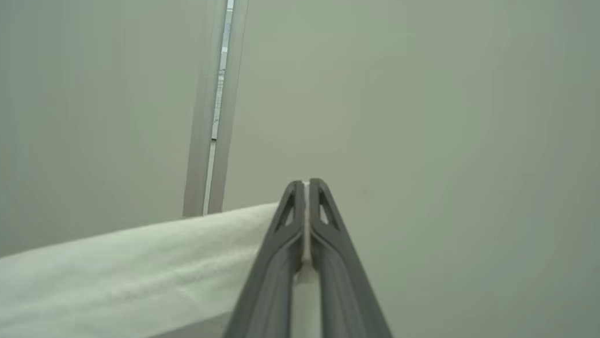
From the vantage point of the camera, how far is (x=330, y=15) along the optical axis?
0.583 m

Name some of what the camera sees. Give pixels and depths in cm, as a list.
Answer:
- metal rail [217, 91]: 59.4 cm

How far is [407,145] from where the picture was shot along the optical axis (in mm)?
586

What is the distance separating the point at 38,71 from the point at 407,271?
2.958 feet

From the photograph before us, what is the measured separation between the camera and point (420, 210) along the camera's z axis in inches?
23.19

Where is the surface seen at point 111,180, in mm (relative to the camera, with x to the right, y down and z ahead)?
(-403, 24, 596)

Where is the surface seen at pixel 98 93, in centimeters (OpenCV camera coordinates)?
(-43.1, -16.1, 59.1)

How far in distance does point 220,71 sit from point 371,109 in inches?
12.78

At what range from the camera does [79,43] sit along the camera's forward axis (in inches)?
23.13

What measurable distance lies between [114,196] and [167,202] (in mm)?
118

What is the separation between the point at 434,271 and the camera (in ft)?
1.942

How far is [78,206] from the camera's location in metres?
0.598

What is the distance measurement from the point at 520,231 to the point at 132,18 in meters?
0.932

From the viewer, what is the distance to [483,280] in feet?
1.937

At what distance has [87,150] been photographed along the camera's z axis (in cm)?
59.4
